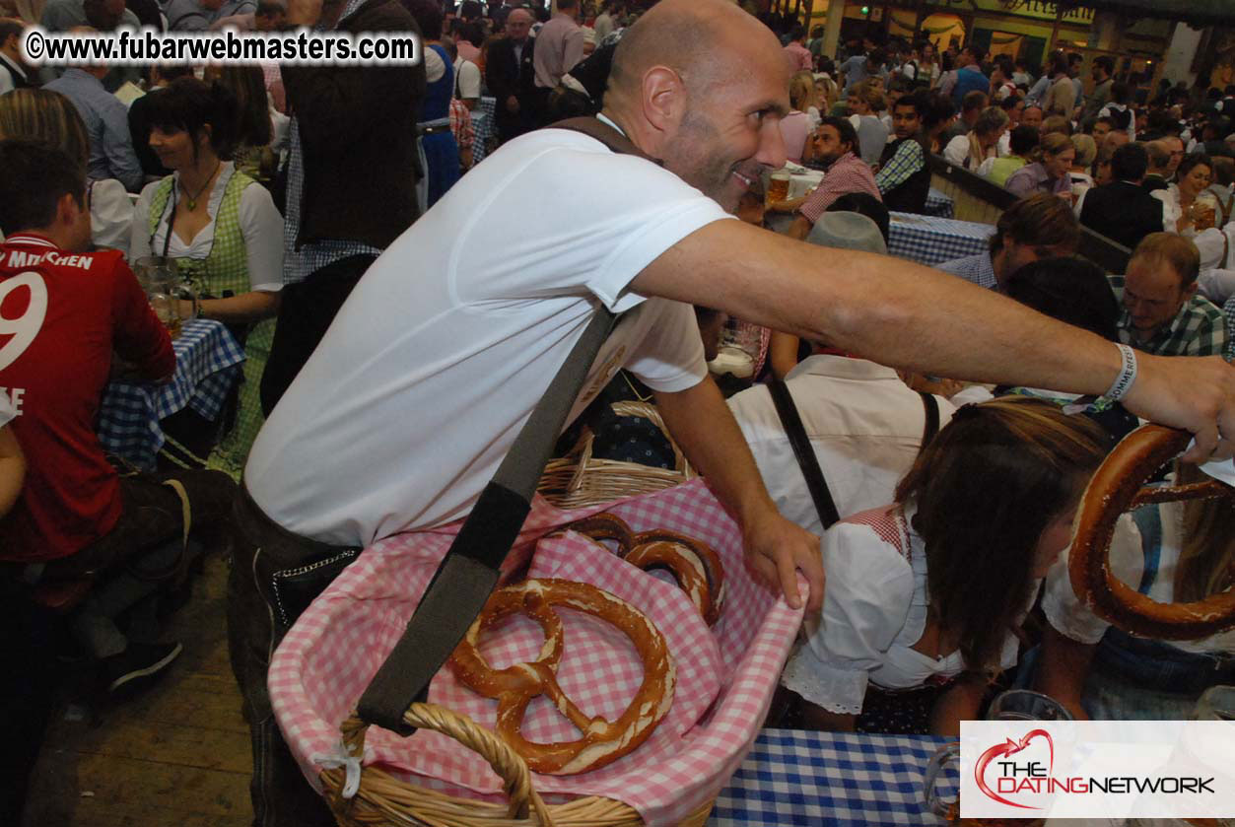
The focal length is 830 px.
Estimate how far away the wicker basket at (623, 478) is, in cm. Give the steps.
Opposite edges: (540, 496), (665, 427)
Actual size: about 32.6 cm
Size in the image = sqrt((665 - 540)^2 + (496 - 427)^2) = 143 px
Distance = focal length * actual size / size in the image = 830 * 32.6 / 143 = 189.2 cm
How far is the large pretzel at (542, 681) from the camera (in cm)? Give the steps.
Opposite edges: (494, 592), (639, 746)
Actual size: about 31.7 cm
Size in the image = sqrt((639 - 494)^2 + (746 - 592)^2) = 212 px
Distance = focal length * actual size / size in the image = 830 * 31.7 / 212 = 124.1 cm
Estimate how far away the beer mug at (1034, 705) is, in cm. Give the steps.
Opposite edges: (984, 717), (1073, 718)
Actual size: about 13.2 cm
Size in the image = sqrt((1073 - 984)^2 + (718 - 717)^2) = 89 px
Distance = focal length * actual size / size in the image = 830 * 13.2 / 89 = 123.1 cm
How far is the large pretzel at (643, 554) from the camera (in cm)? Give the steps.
Opposite edges: (575, 521), (718, 620)
Actual size: about 31.2 cm
Size in the image = sqrt((718 - 575)^2 + (620 - 521)^2) = 174 px
Distance = focal length * actual size / size in the image = 830 * 31.2 / 174 = 148.8 cm
